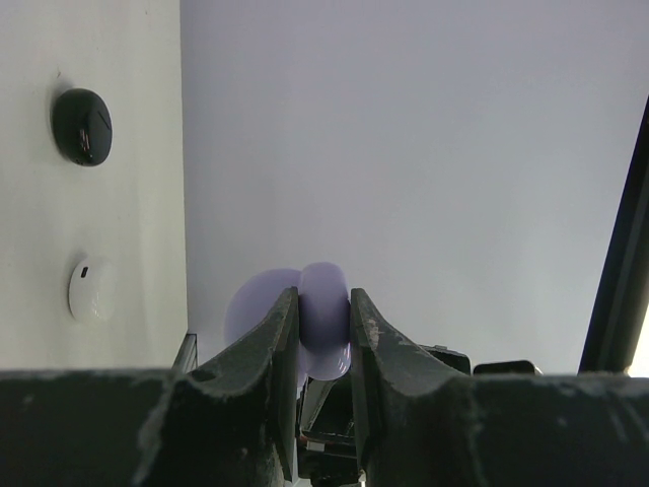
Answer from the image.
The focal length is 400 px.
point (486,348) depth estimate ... 90.4 cm
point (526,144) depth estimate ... 79.1 cm
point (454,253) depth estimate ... 82.7 cm
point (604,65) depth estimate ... 77.4 cm
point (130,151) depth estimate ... 37.7 cm
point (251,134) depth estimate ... 70.1 cm
